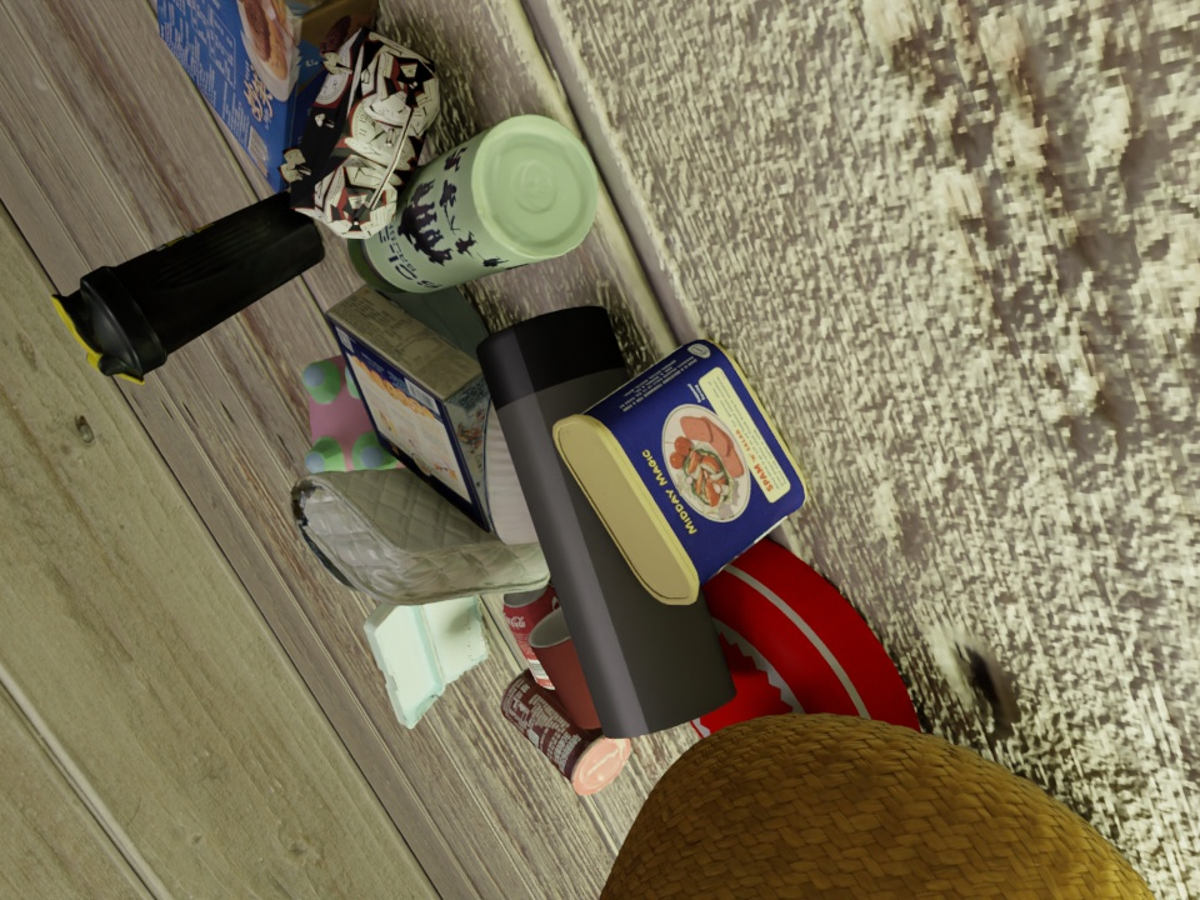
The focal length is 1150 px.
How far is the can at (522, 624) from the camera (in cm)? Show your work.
Edge pixels: (526, 591), (551, 690)
Actual size across the view ≈ 9.1 cm
Size in pixels = √((551 - 526)² + (690 - 591)²) = 102 px
Depth = focal length × actual size / size in pixels = 1150 × 9.1 / 102 = 102.6 cm
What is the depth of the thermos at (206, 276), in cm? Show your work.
Edge pixels: (90, 363), (309, 217)
Actual size across the view ≈ 22.8 cm
Size in pixels = √((309 - 90)² + (363 - 217)²) = 263 px
Depth = focal length × actual size / size in pixels = 1150 × 22.8 / 263 = 99.7 cm
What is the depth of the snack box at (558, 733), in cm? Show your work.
Edge pixels: (501, 698), (618, 775)
Actual size across the view ≈ 13.8 cm
Size in pixels = √((618 - 501)² + (775 - 698)²) = 140 px
Depth = focal length × actual size / size in pixels = 1150 × 13.8 / 140 = 113.4 cm
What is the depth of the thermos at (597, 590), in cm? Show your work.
Edge pixels: (537, 315), (674, 727)
Actual size across the view ≈ 25.6 cm
Size in pixels = √((674 - 537)² + (727 - 315)²) = 434 px
Depth = focal length × actual size / size in pixels = 1150 × 25.6 / 434 = 67.8 cm
